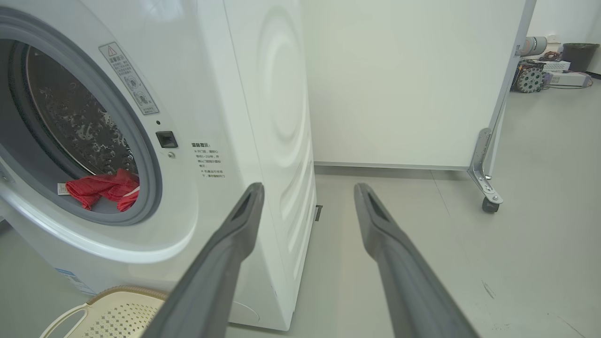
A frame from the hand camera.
The spot at pixel (410, 273) appears at a camera distance of 66 millimetres.
The distance of the spot at pixel (433, 120) from the spot at pixel (467, 12) is about 308 millimetres.
Ranking the spot at pixel (433, 120) and the spot at pixel (449, 39) by depth, the farther comes out as the spot at pixel (433, 120).
Measured point to point, the spot at pixel (351, 214) and the spot at pixel (339, 253) are 173 millimetres apart.
Seen from the camera, the spot at pixel (351, 214) lies further off than the spot at pixel (339, 253) by about 126 millimetres.
The range from the camera to the spot at pixel (464, 174) is 924 millimetres.
Seen from the camera, the spot at pixel (467, 12) lies at a depth of 600 millimetres.
The spot at pixel (449, 39) and the spot at pixel (464, 174) are 532 millimetres apart.
